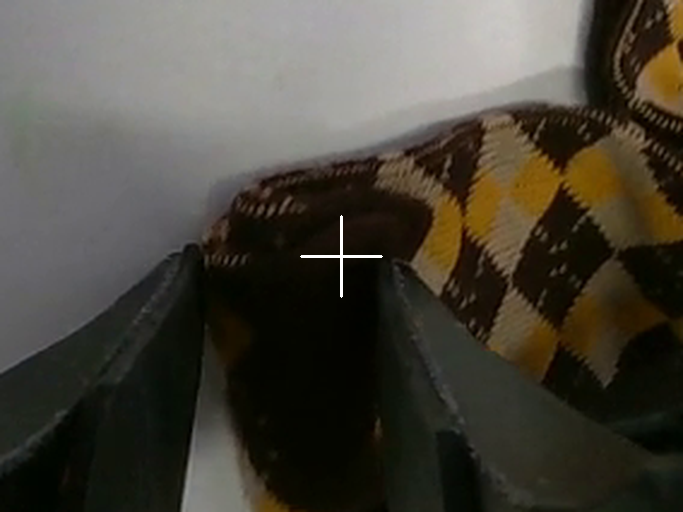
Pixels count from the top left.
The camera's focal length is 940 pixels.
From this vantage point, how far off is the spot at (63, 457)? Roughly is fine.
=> 77 millimetres
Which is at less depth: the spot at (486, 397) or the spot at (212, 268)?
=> the spot at (486, 397)
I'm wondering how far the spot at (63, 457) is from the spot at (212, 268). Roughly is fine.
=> 72 millimetres
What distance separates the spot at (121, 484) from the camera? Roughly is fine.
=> 97 millimetres
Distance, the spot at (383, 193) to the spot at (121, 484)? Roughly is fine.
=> 74 millimetres
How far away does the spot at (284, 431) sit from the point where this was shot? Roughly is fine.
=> 156 millimetres
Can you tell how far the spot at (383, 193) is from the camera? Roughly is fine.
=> 156 millimetres
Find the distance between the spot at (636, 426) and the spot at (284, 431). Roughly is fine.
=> 61 millimetres
